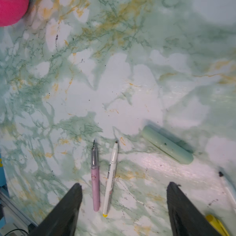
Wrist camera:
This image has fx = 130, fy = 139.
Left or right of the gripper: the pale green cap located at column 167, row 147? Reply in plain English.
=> Right!
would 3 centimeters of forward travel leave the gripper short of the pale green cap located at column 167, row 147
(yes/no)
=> yes
